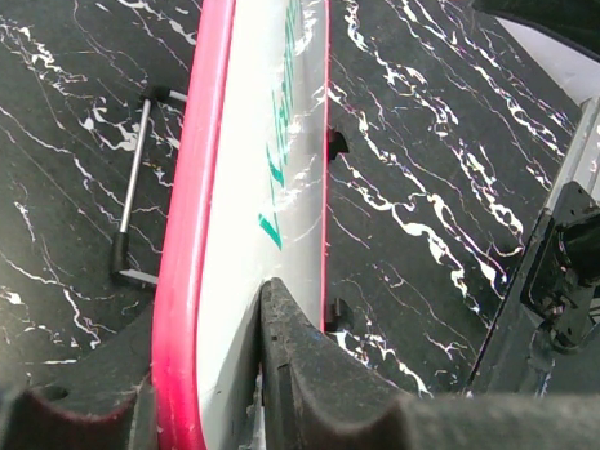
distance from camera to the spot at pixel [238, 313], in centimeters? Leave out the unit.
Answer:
10.8
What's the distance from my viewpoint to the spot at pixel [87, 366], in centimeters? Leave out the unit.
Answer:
8.2
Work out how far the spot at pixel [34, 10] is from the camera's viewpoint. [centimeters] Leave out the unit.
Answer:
36.9
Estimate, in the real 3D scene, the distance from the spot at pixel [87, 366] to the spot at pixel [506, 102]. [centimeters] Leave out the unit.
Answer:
65.7
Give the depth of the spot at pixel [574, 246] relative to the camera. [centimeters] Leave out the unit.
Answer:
56.0
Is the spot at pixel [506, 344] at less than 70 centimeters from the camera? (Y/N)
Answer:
Y
